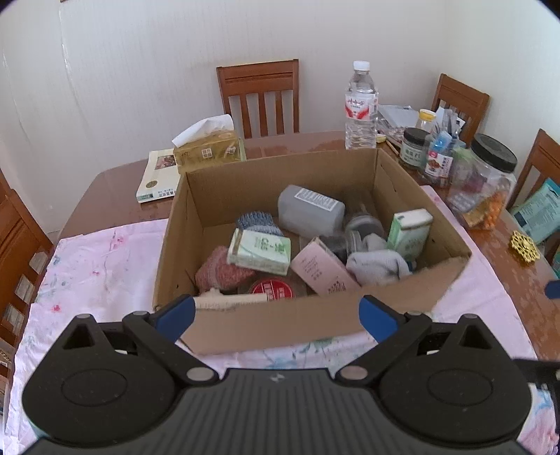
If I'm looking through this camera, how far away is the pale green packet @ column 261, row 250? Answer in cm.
26.8 cm.

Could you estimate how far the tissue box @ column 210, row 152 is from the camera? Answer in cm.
48.6 cm.

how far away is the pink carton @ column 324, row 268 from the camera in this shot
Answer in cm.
26.6 cm.

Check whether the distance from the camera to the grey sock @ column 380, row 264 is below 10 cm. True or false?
False.

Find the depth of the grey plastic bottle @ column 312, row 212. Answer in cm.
33.6 cm.

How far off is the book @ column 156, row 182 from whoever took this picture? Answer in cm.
49.6 cm.

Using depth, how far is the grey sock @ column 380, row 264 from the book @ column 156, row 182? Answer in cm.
45.8 cm.

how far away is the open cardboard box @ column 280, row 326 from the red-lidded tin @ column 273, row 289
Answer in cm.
6.0 cm.

